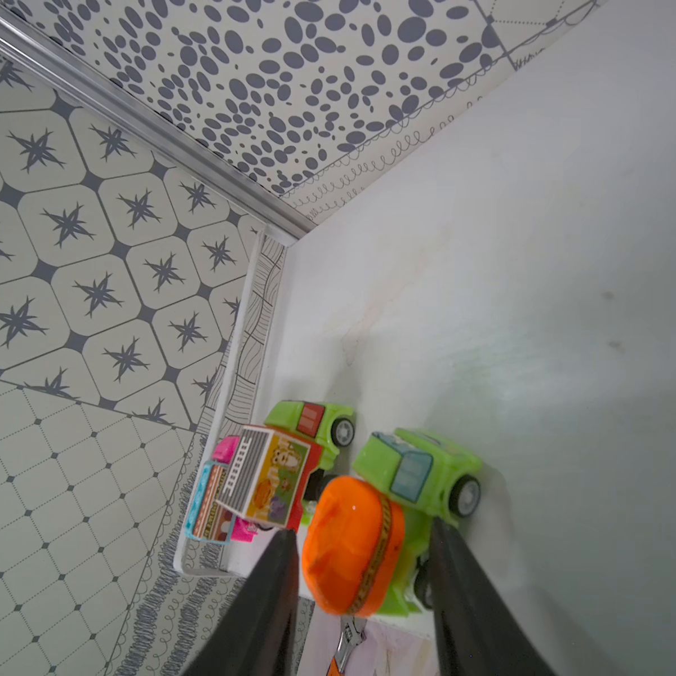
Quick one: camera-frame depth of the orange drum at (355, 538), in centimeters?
10 centimeters
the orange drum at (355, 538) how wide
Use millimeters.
25 millimeters
